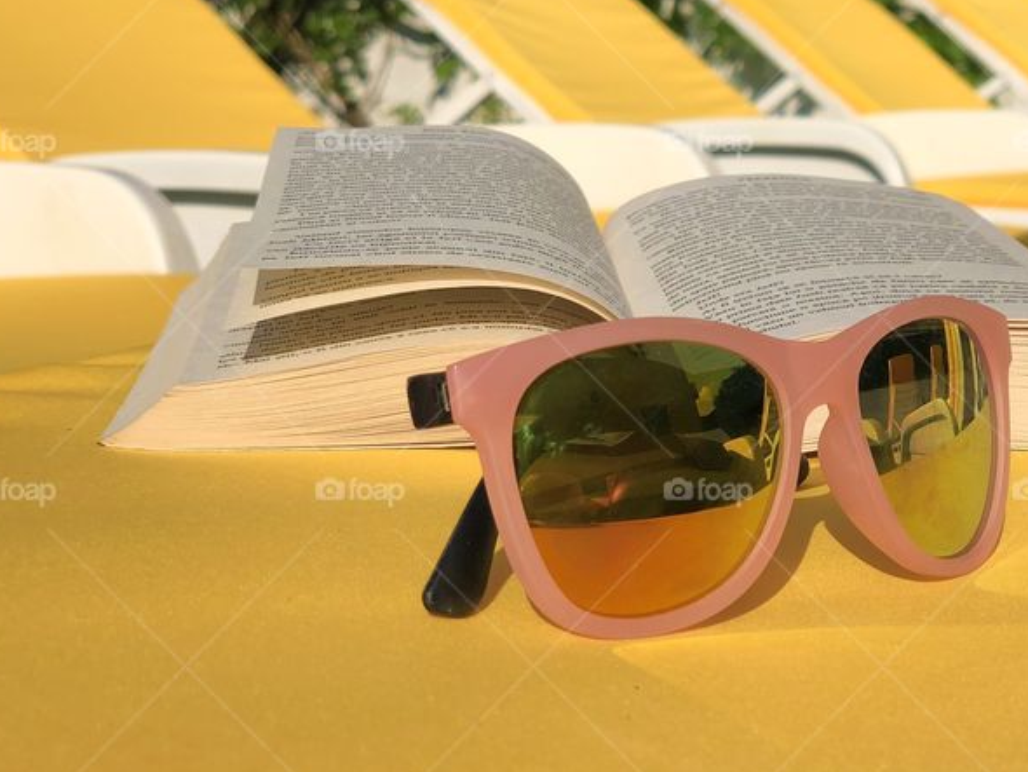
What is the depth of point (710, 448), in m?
0.67
